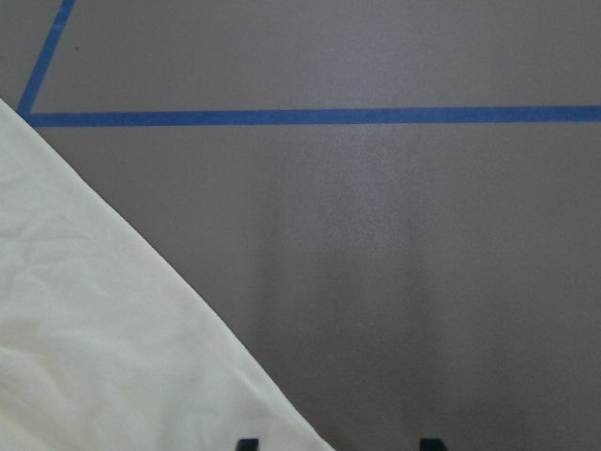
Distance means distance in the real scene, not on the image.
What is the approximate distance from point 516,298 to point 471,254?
0.087 ft

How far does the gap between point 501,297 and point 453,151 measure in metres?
0.08

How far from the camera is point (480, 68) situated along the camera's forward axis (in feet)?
0.80

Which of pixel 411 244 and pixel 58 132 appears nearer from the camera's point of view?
pixel 411 244

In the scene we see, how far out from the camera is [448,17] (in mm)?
261

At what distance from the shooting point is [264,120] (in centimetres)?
24.5

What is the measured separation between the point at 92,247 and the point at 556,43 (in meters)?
0.28

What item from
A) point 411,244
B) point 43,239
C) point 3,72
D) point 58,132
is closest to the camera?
point 411,244

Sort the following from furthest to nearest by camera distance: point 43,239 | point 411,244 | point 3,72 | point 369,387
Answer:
point 3,72
point 43,239
point 411,244
point 369,387

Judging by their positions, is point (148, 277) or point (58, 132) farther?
point (58, 132)

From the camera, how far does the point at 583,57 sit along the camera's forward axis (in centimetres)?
23.9

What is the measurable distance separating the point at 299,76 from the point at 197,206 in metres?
0.10

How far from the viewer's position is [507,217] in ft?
0.68

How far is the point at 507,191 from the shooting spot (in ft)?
0.70

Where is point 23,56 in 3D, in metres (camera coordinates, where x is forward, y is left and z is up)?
(0.288, 0.185, 0.111)

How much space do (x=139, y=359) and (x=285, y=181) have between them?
0.363 ft

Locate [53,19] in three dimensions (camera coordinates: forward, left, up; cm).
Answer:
(29.9, 17.2, 14.2)

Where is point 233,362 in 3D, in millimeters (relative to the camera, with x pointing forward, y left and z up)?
(190, 30, -60)

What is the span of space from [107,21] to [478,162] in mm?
255

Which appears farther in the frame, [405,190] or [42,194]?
[42,194]

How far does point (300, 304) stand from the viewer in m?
0.20

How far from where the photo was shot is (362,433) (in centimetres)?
17.7

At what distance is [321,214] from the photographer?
0.22 meters
